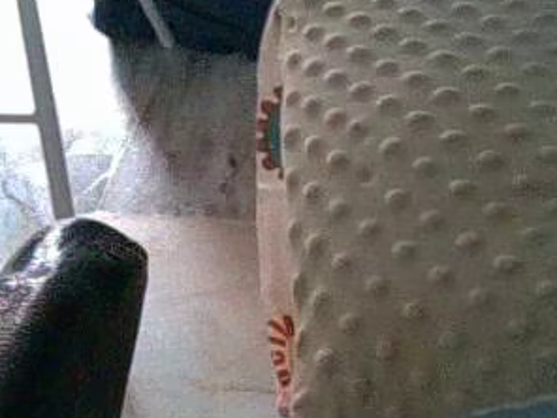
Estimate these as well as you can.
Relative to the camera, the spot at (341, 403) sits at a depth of 30.5 cm.
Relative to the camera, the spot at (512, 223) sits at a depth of 31.2 cm.
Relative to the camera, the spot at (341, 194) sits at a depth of 34.0 cm.
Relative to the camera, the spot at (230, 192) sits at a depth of 89.6 cm.
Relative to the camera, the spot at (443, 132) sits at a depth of 34.0 cm.
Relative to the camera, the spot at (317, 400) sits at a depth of 30.8 cm.
